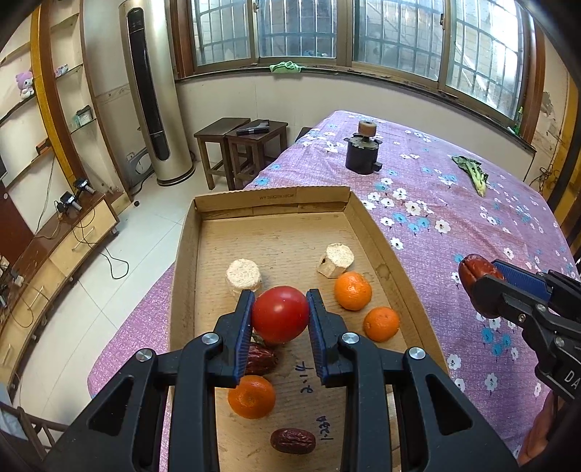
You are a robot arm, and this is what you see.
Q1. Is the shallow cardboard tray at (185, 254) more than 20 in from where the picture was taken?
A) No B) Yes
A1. A

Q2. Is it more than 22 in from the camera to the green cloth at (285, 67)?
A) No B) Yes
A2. B

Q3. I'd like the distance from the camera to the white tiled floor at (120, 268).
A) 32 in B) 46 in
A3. B

